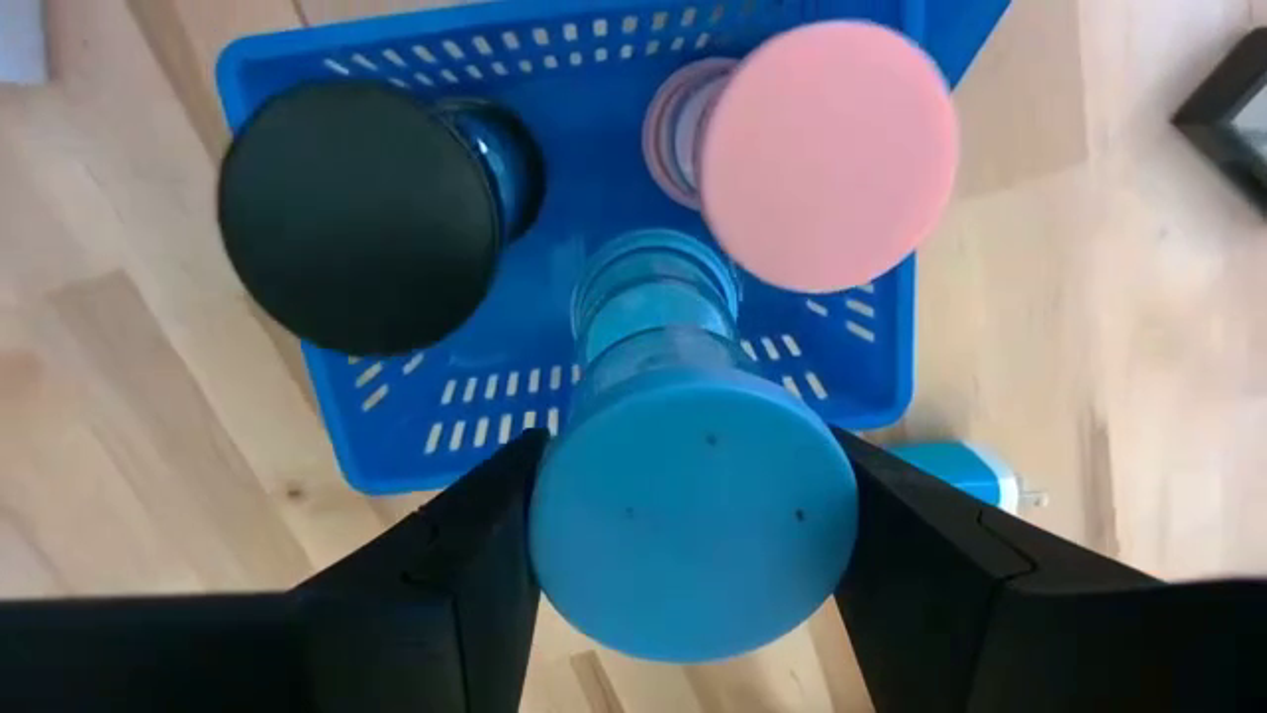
Order the blue round cap and the blue tray by distance to the camera: which is closest?
A: the blue round cap
B: the blue tray
=> A
Tell me how wide the blue round cap is.
A: 0.027 m
B: 0.041 m
=> B
